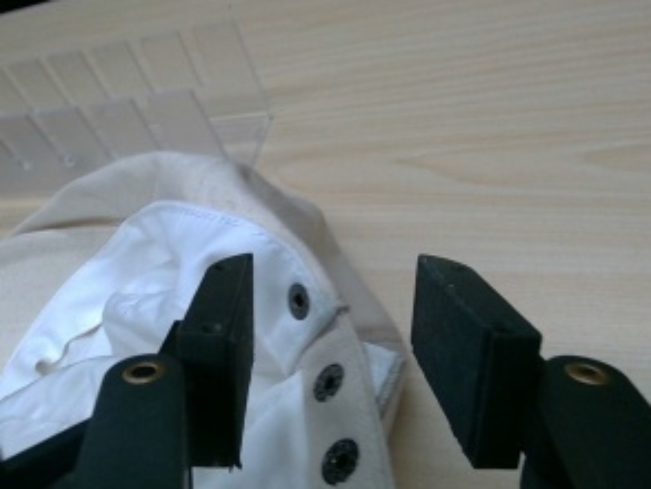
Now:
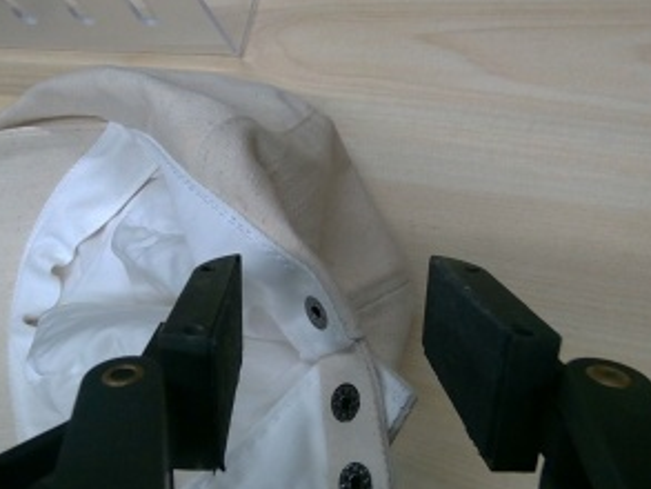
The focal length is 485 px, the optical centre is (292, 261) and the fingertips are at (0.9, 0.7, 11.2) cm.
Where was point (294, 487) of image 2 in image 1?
[268, 486]
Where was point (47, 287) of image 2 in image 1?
[27, 387]
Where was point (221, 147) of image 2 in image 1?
[215, 172]
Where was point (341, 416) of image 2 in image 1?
[324, 398]
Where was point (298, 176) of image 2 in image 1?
[288, 212]
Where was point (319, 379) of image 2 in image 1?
[302, 377]
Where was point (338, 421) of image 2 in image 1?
[321, 402]
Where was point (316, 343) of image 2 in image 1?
[298, 337]
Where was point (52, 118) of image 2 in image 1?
[71, 223]
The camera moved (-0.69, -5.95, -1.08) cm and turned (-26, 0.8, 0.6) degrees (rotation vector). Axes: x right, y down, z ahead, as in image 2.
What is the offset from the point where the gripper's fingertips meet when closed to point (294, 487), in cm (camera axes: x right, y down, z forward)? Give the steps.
In image 1: (268, 486)
Lens distortion: small
Without the rotation = (268, 486) rotated by (26, -0.8, -0.6) degrees = (265, 252)
Parallax in y = 252 − 487 = -235 px
Pixels from centre = 252 − 261 = -9 px
Depth = (focal length × move down − pixels from centre × move ahead) / parallax = (485 × (-5.95) − (-9) × (-1.08)) / (-235) = (-2885.75 − 9.72) / (-235) = -2895.47 / (-235) = 12.3 cm
Right of the camera = (x − centre x) × depth / focal length = (294 − 292) × 12.3 / 485 = 0.1 cm
Down from the camera = (y − centre y) × depth / focal length = (487 − 261) × 12.3 / 485 = 5.7 cm
From the fingertips = (right, down, depth) − fingertips = (0.1, 5.7, 12.3) − (0.9, 0.7, 11.2) = (-0.8, 5.0, 1.1) cm
Between the fingers? no
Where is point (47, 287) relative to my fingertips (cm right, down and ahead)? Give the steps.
In image 1: (27, 387)
Lens distortion: small
Without the rotation = (27, 387) rotated by (26, -0.8, -0.6) degrees = (22, 166)
Parallax in y = 166 − 287 = -121 px
Pixels from centre = 166 − 261 = -95 px
Depth = (focal length × move down − pixels from centre × move ahead) / parallax = (485 × (-5.95) − (-95) × (-1.08)) / (-121) = (-2885.75 − 102.6) / (-121) = -2988.35 / (-121) = 24.7 cm
Right of the camera = (x − centre x) × depth / focal length = (47 − 292) × 24.7 / 485 = -12.5 cm
Down from the camera = (y − centre y) × depth / focal length = (287 − 261) × 24.7 / 485 = 1.3 cm
From the fingertips = (right, down, depth) − fingertips = (-12.5, 1.3, 24.7) − (0.9, 0.7, 11.2) = (-13.4, 0.6, 13.5) cm
Between the fingers? no
